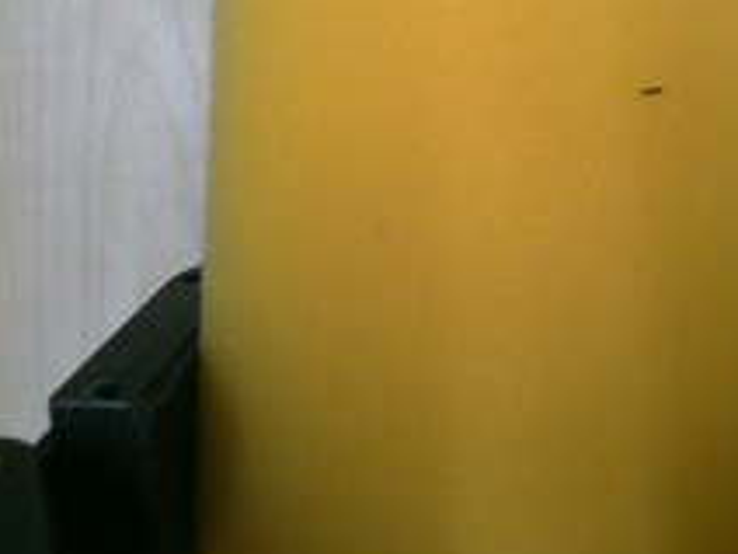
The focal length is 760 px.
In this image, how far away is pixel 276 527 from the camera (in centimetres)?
6.6

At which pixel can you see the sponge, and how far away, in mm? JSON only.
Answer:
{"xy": [569, 245], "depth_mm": 58}

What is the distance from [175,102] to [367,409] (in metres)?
0.105

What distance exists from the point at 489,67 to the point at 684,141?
16mm

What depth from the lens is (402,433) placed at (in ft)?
0.201

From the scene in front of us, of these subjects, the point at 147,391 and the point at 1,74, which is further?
the point at 1,74

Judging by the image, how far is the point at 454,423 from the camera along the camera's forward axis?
60 mm

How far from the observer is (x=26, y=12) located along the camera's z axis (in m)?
0.153

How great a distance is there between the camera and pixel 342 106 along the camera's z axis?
6.1 cm

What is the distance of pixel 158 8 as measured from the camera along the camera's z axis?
0.490 ft

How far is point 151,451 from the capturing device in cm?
6.8

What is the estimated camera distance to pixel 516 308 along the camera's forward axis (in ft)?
0.193

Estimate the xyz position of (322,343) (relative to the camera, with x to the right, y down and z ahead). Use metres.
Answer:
(-0.004, 0.005, 0.063)

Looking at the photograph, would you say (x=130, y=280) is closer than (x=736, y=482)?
No

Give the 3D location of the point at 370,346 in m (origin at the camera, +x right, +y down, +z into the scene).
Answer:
(0.000, 0.006, 0.061)

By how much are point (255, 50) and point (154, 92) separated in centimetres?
9.3
